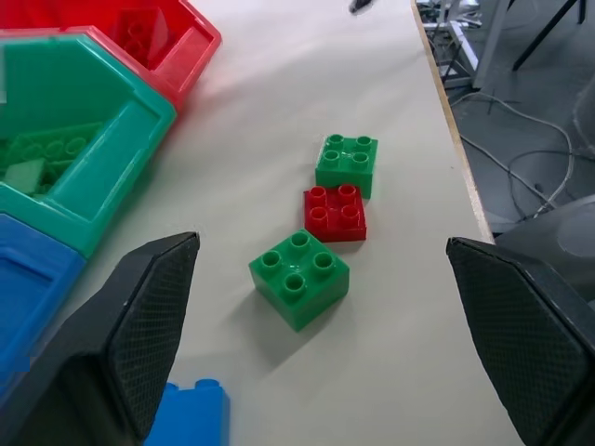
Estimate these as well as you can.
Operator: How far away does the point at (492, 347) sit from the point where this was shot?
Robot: 3.2 inches.
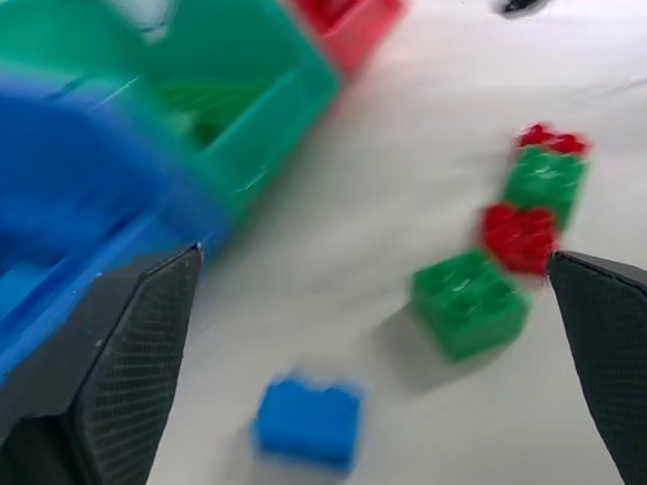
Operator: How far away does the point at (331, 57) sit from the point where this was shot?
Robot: 11.1 inches.
